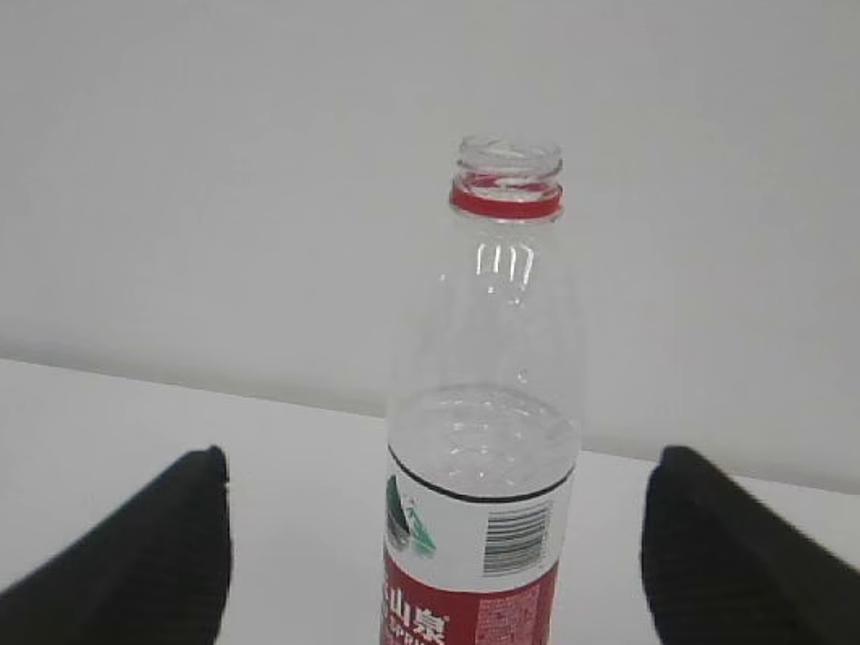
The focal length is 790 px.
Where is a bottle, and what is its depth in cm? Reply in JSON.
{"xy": [489, 372], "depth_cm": 22.7}
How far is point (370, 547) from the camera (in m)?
0.389
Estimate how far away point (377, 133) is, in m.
0.431
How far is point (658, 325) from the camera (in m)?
0.447
